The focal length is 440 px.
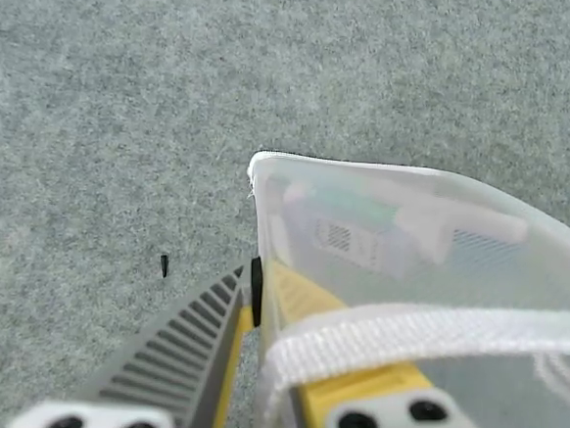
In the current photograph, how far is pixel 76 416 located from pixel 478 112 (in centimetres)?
30.3

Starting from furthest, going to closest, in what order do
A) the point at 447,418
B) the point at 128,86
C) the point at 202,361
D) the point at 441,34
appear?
the point at 441,34, the point at 128,86, the point at 202,361, the point at 447,418

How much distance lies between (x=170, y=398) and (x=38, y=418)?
0.070ft

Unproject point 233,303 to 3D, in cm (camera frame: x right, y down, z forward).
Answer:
(-1.3, 2.2, 11.0)

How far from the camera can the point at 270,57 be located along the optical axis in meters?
0.270

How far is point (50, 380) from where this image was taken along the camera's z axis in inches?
9.40

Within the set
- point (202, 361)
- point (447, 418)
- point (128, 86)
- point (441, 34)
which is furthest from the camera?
point (441, 34)

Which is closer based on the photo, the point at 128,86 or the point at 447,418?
the point at 447,418

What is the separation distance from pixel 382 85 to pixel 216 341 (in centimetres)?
23.3

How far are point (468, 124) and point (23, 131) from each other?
27.2cm

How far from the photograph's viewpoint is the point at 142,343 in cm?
9.2

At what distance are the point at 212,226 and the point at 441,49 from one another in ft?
0.634

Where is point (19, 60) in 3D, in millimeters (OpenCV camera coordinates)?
(-142, -82, 238)

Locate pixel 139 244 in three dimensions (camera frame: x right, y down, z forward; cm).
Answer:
(-8.2, 1.7, 25.0)

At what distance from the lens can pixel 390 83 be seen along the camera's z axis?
11.32 inches

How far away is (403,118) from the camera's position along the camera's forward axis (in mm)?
289

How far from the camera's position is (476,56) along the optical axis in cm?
30.2

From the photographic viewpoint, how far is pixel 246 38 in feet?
0.874

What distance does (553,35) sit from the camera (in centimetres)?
31.7

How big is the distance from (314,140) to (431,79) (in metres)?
0.093

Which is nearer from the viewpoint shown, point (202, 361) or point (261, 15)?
point (202, 361)

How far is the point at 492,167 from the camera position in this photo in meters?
0.304

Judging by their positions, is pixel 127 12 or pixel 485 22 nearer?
pixel 127 12
